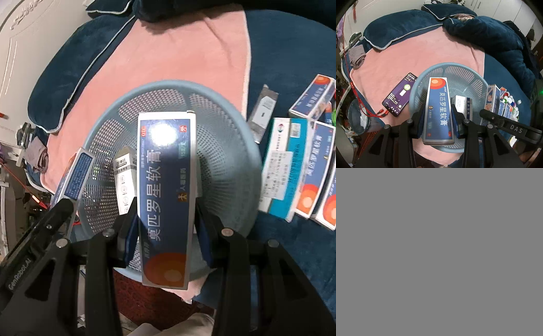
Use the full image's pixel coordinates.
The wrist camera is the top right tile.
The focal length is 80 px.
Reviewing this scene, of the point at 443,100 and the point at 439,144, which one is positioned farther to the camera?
the point at 443,100

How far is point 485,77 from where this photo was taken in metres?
0.39

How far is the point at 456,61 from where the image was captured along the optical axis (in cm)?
38.3

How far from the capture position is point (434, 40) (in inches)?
17.45

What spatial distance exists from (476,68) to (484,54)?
24.4 cm

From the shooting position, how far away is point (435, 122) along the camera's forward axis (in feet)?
0.31

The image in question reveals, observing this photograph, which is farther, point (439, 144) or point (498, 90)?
point (498, 90)

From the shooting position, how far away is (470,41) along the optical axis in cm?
49.0

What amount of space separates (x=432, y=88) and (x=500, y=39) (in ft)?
1.78

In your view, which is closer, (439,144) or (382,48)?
(439,144)

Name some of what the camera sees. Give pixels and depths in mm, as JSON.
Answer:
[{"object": "blue ointment box", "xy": [438, 109], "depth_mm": 111}]

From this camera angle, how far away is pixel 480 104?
9.94 inches

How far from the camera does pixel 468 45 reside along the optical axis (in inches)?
19.70

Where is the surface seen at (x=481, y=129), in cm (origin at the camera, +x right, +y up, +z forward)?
(4.6, -4.7, 6.7)

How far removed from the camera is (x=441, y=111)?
110 millimetres

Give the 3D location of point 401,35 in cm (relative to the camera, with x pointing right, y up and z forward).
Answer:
(-20.1, 27.1, 33.5)

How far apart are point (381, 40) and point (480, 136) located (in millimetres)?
489

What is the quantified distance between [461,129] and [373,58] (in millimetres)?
419
